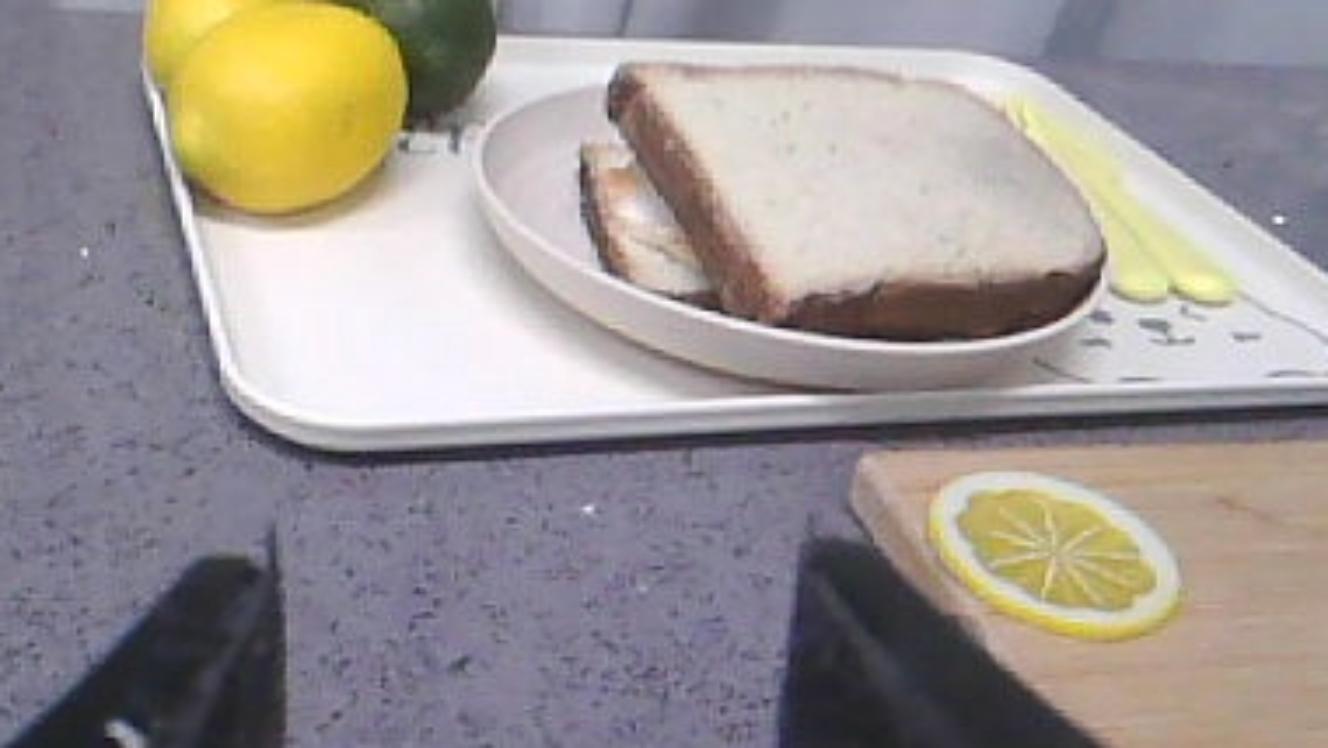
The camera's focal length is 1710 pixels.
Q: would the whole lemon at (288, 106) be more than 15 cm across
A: No
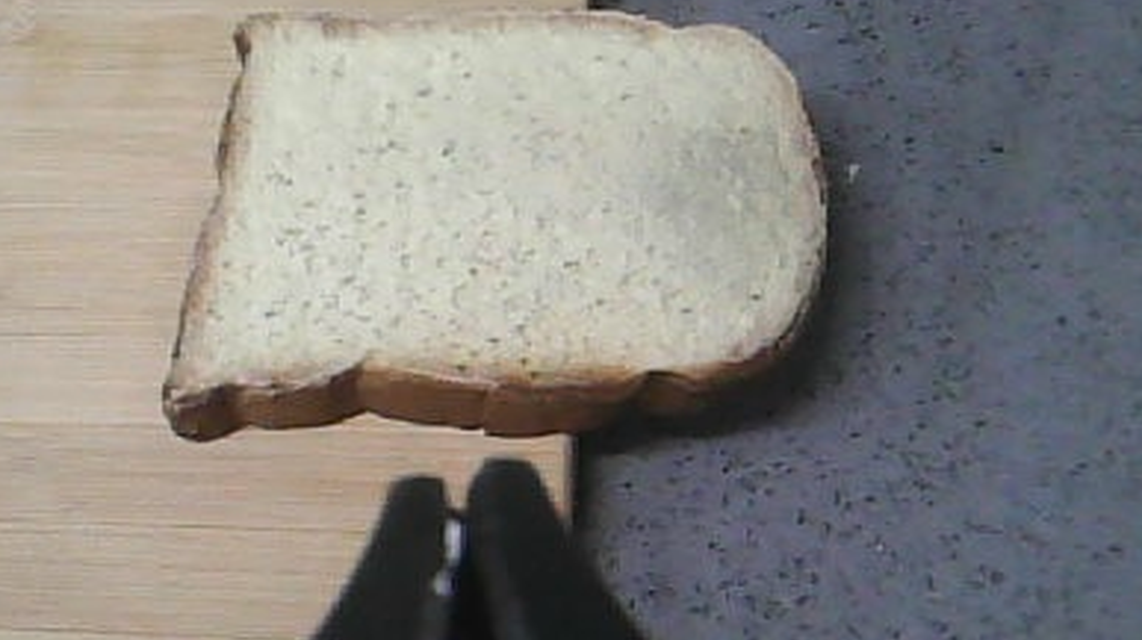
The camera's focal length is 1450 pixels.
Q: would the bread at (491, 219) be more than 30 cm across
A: No
